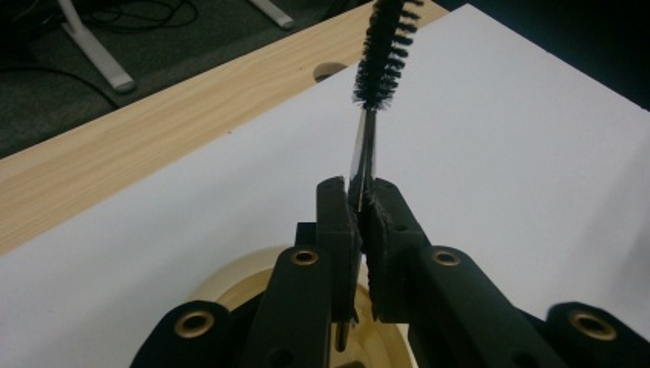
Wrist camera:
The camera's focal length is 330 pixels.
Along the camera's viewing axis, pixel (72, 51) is 47.0 in out.
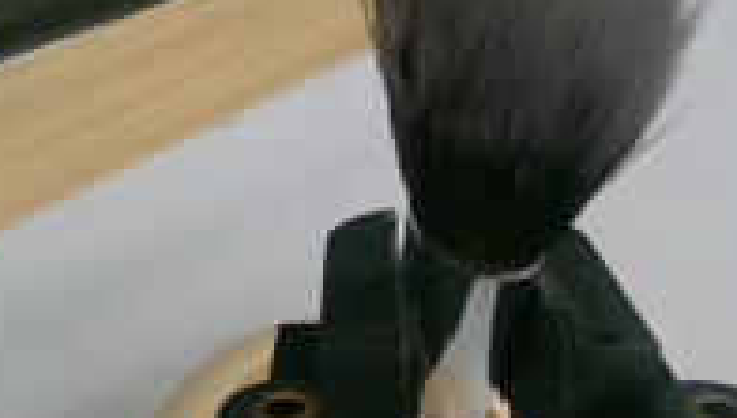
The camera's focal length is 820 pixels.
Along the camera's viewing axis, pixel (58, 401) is 10.8 in out.
